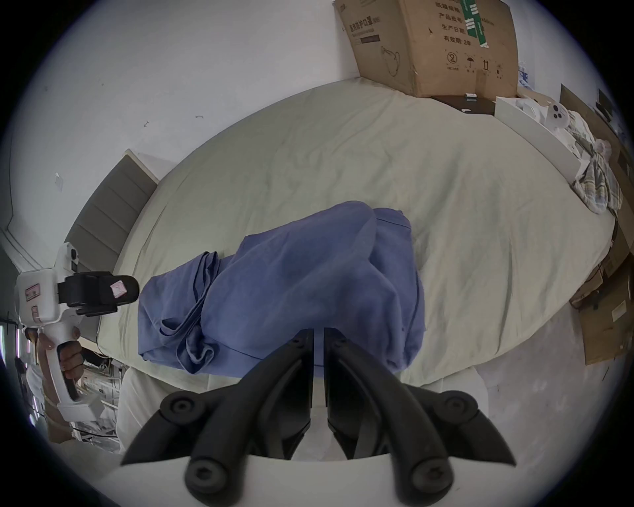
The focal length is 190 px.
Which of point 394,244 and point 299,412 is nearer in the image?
point 299,412

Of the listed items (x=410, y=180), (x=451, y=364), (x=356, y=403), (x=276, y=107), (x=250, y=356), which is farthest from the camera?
(x=276, y=107)

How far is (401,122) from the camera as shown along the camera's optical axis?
11.98 inches

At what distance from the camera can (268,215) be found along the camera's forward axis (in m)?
0.272

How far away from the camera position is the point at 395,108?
349 mm

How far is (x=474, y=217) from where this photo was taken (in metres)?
0.165

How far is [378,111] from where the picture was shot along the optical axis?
0.358m

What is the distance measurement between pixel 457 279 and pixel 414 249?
5.3cm

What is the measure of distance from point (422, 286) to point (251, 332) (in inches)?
6.70

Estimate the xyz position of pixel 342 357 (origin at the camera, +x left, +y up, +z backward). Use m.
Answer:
(-0.011, -0.047, -0.076)

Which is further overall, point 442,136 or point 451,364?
point 442,136

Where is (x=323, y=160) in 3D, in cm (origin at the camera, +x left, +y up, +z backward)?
(-1.2, 16.2, -30.0)

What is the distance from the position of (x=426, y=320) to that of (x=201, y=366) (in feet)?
0.834

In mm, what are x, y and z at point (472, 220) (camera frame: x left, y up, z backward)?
(-177, 38, -163)

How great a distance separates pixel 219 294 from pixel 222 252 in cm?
8.9

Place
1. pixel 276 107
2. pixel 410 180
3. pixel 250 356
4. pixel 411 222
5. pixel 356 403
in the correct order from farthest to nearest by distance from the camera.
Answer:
pixel 276 107 → pixel 410 180 → pixel 411 222 → pixel 250 356 → pixel 356 403

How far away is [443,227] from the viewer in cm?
17.2

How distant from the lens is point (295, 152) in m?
0.348

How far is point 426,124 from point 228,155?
0.554 metres

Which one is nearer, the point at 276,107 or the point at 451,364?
the point at 451,364

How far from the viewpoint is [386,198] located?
21.7 cm

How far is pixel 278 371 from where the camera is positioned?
66mm

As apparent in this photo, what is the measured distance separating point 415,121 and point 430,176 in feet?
0.649
